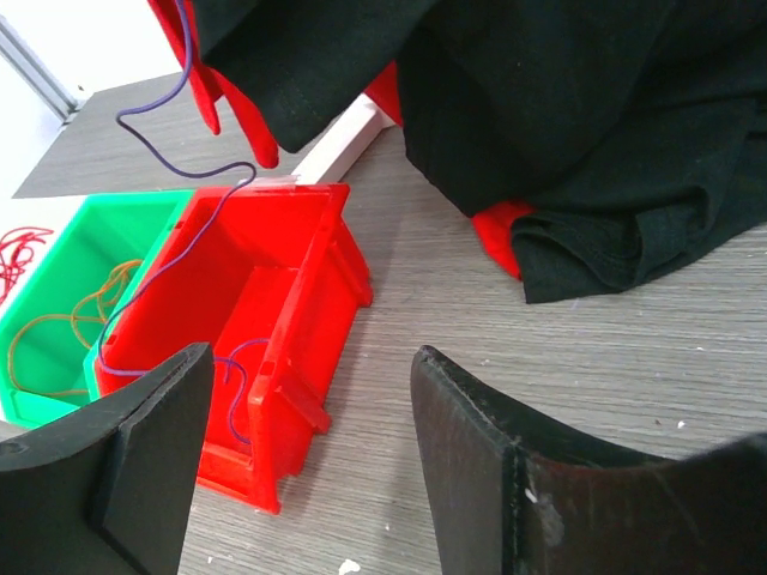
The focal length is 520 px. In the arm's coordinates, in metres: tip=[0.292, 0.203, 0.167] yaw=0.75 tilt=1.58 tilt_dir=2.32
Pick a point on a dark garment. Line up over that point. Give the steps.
Dark garment: at (535, 84)
Spot straight below the gripper: (434, 513)
Offset right in the picture ≈ 0.092 m
Offset up in the picture ≈ 0.113 m
Picture right, in the arm's axes = (cos(yaw), sin(yaw)) = (cos(0.75), sin(0.75)) = (0.732, 0.682)
Picture up, in the arm's axes = (-sin(yaw), cos(yaw)) = (-0.682, 0.732)
Move = offset right × picture right + offset up × picture up = 0.092 × (0.732, 0.682) + 0.113 × (-0.682, 0.732) = (-0.010, 0.145) m
New position = tip + move = (0.292, 0.203) + (-0.010, 0.145) = (0.282, 0.348) m
Distance to move = √((-0.010)² + 0.145²) = 0.145 m
Lined up to begin with (within 0.02 m)? 0.145 ≥ 0.02, so no
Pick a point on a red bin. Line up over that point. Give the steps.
Red bin: at (266, 288)
Spot straight below the gripper: (434, 513)
Offset right in the picture ≈ -0.100 m
Offset up in the picture ≈ 0.173 m
Picture right, in the arm's axes = (cos(yaw), sin(yaw)) = (cos(0.75), sin(0.75)) = (0.732, 0.682)
Picture up, in the arm's axes = (-sin(yaw), cos(yaw)) = (-0.682, 0.732)
Move = offset right × picture right + offset up × picture up = -0.100 × (0.732, 0.682) + 0.173 × (-0.682, 0.732) = (-0.191, 0.058) m
New position = tip + move = (0.292, 0.203) + (-0.191, 0.058) = (0.101, 0.261) m
Distance to move = √((-0.191)² + 0.058²) = 0.200 m
Lined up to begin with (within 0.02 m)? 0.200 ≥ 0.02, so no
